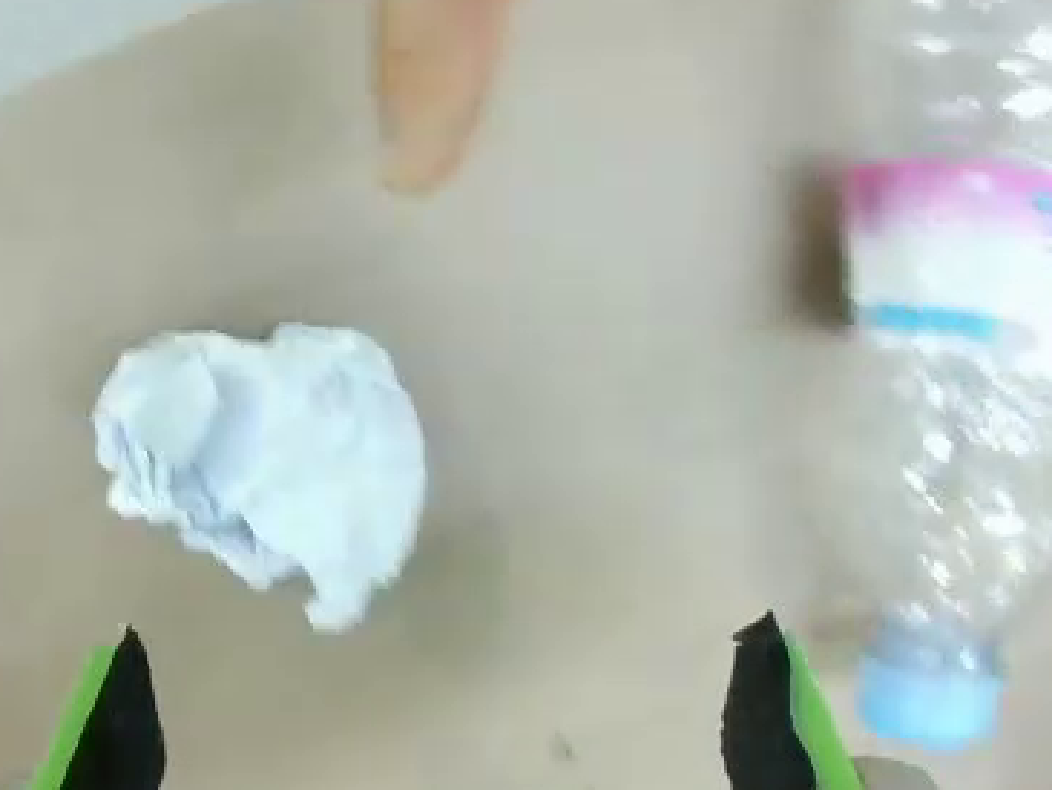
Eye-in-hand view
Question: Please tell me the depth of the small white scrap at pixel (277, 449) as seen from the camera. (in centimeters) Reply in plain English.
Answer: About 17.4 centimetres.

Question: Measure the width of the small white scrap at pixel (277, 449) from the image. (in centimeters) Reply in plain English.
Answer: About 5.9 centimetres.

